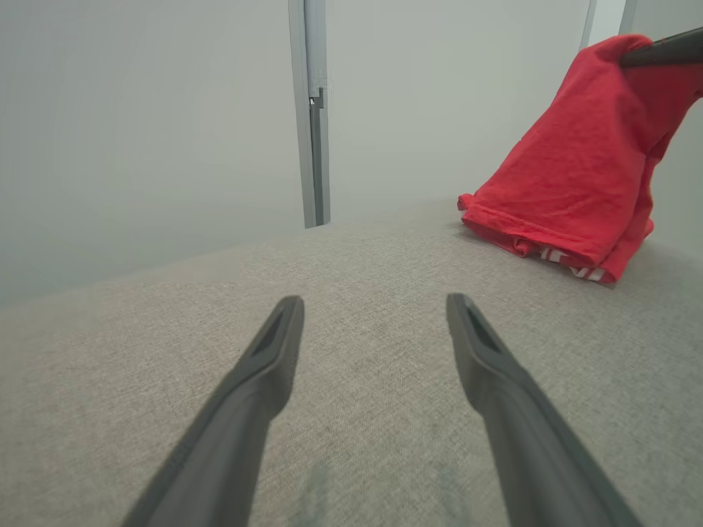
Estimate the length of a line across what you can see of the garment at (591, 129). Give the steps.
True span ≈ 19.2 cm
Endpoints: (537, 255), (634, 34)
Apparent span = √((634 − 537)² + (255 − 34)²) = 241 px
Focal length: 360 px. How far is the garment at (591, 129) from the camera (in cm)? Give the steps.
Depth = focal length × true span / apparent span = 360 × 19.2 / 241 = 28.7 cm
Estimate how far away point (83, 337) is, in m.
0.20
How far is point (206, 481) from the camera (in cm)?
5.1
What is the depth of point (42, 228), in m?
0.45
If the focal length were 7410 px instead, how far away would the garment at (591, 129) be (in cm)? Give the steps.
Depth = focal length × true span / apparent span = 7410 × 19.2 / 241 = 590.3 cm
